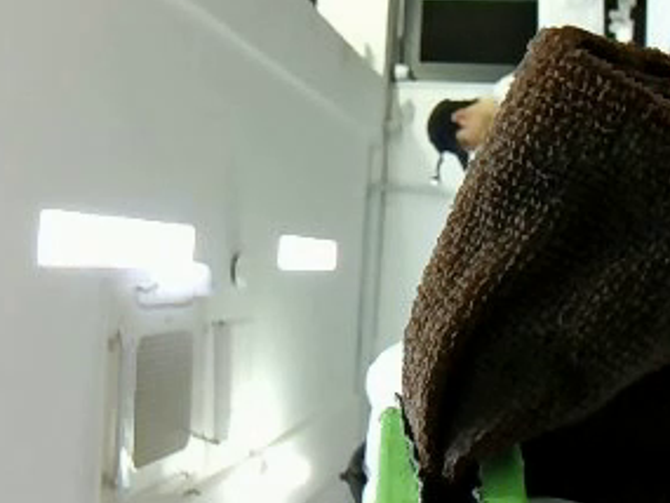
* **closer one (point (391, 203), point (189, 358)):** Point (189, 358)
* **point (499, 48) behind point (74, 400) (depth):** 373 cm
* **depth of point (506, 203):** 11 cm
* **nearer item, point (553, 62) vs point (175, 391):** Point (553, 62)
